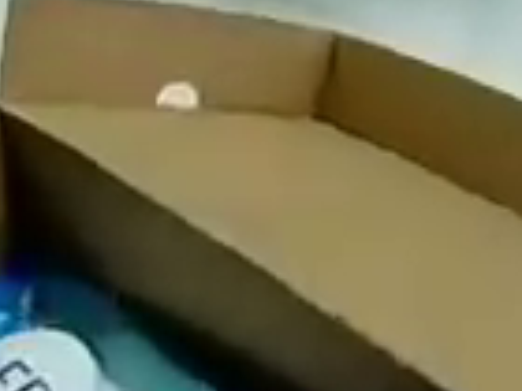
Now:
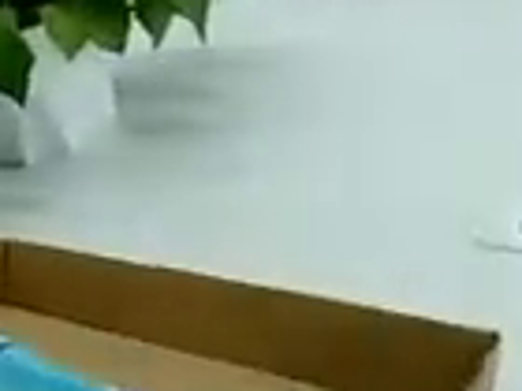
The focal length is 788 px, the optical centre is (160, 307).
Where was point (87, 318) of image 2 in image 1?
[451, 171]
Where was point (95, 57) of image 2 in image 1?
out of view
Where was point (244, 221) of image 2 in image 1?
out of view
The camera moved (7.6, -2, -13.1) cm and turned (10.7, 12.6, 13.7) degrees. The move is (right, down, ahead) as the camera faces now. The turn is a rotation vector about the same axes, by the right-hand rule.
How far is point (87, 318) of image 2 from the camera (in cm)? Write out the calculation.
Match in image 1: (451, 171)
Lens distortion: too large to triangulate
Depth ≈ 42.8 cm
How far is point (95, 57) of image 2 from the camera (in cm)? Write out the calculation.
Match in image 1: out of view, so can't triangulate
Depth ≈ 70.1 cm
